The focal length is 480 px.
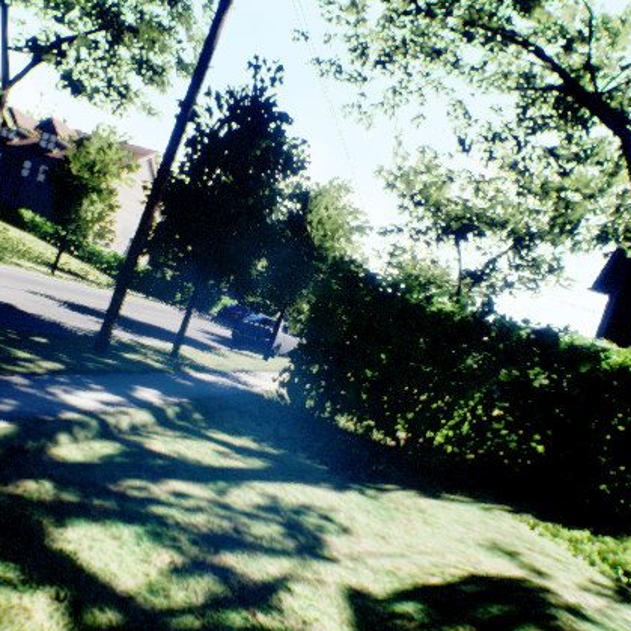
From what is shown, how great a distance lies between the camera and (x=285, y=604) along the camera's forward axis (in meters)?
3.00

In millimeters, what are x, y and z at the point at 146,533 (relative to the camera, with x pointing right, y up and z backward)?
(-1187, -1516, -3251)

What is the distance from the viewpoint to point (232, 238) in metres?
10.2

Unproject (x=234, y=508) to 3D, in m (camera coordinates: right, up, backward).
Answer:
(-0.74, -1.69, -4.18)

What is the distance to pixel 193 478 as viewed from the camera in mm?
4552

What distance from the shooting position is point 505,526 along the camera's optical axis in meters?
5.66

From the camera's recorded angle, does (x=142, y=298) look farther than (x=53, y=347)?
Yes

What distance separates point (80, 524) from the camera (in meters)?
3.07

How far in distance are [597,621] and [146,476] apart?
3595mm

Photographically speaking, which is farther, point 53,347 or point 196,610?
point 53,347

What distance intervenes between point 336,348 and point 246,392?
2.19 m

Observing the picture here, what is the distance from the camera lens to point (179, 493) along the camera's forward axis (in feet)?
13.4

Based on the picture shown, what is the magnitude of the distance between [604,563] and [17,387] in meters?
6.06

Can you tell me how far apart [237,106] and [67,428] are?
8.21 meters

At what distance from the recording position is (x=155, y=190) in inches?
326

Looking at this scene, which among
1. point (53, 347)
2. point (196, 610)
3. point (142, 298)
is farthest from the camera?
point (142, 298)

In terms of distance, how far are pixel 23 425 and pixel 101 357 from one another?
401 cm

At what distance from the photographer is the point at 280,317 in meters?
17.7

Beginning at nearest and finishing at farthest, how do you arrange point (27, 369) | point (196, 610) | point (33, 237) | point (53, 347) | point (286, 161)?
1. point (196, 610)
2. point (27, 369)
3. point (53, 347)
4. point (286, 161)
5. point (33, 237)

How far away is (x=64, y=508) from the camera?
3.19 metres

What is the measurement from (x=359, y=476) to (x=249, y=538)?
10.6 feet

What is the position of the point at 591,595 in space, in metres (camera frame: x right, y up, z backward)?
(2.18, -2.26, -4.21)

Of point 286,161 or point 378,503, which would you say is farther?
point 286,161
